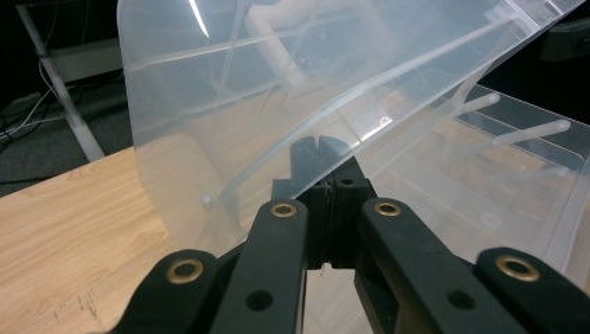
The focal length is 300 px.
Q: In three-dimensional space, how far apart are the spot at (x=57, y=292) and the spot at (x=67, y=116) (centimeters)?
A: Around 149.8 cm.
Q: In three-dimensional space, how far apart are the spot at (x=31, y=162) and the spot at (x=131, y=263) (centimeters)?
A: Around 141.0 cm.
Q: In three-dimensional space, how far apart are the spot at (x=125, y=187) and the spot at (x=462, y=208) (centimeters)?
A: Around 46.0 cm.
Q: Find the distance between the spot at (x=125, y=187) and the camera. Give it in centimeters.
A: Around 40.7 cm.
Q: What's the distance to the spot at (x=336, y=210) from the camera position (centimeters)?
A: Around 8.7 cm.
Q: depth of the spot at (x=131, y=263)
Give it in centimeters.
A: Around 32.7 cm.
